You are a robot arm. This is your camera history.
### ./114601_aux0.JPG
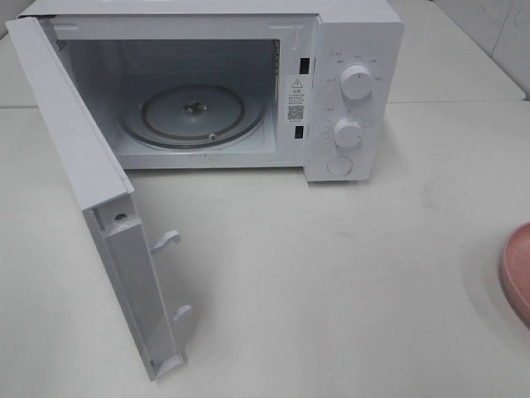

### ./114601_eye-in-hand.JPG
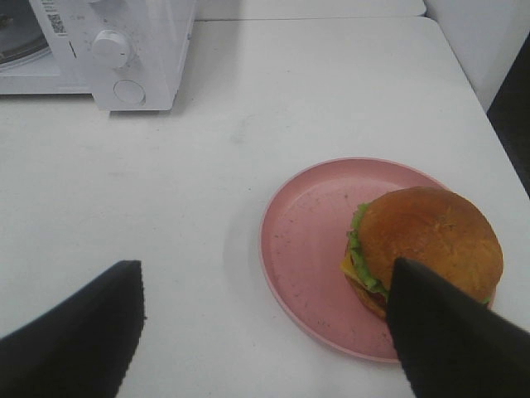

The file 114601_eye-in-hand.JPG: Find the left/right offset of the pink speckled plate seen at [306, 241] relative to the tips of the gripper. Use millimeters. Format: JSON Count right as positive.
{"right_mm": 46}
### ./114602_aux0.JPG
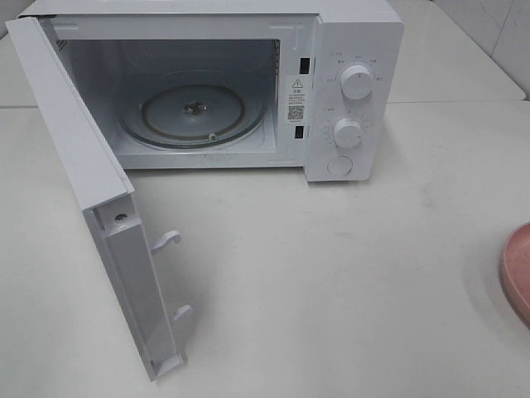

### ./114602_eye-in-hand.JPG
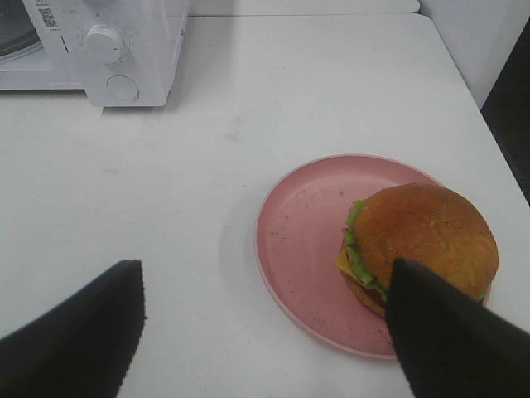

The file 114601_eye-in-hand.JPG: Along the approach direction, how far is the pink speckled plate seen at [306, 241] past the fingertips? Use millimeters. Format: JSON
{"value_mm": 254}
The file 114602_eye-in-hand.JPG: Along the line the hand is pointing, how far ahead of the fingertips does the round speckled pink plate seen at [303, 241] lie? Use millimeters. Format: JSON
{"value_mm": 249}
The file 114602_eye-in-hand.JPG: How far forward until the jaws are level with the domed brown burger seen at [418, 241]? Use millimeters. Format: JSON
{"value_mm": 161}
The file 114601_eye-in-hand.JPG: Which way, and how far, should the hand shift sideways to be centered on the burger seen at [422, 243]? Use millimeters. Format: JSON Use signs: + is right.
{"right_mm": 117}
